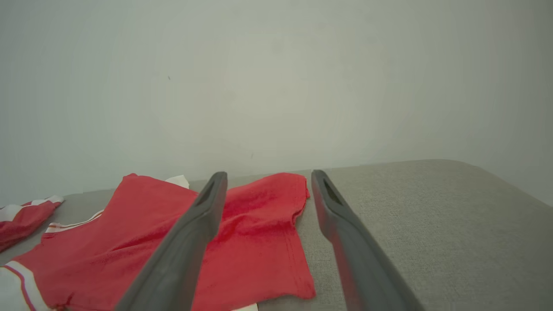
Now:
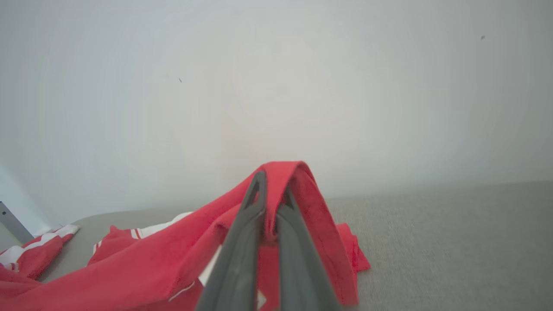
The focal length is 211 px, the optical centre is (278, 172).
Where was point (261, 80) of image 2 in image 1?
[234, 73]
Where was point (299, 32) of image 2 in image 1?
[265, 39]
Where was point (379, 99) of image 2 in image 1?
[322, 95]
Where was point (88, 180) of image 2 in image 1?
[59, 154]
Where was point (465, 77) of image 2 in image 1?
[379, 84]
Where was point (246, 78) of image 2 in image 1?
[222, 70]
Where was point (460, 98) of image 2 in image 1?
[376, 98]
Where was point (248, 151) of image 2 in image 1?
[220, 131]
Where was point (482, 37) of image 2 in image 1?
[389, 57]
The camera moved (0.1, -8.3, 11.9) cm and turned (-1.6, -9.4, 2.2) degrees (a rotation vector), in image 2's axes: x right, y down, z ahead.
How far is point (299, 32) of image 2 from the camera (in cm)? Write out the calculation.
In image 1: (265, 39)
Lens distortion: small
Without the rotation = (265, 39) rotated by (1.6, 9.4, -2.2) degrees = (294, 30)
Disparity in x = 294 - 299 = -5 px, too small to triangulate
Depth by eye ≈ 38.5 cm
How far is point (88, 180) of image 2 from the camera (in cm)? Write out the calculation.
In image 1: (59, 154)
Lens distortion: too large to triangulate
Depth by eye ≈ 68.1 cm
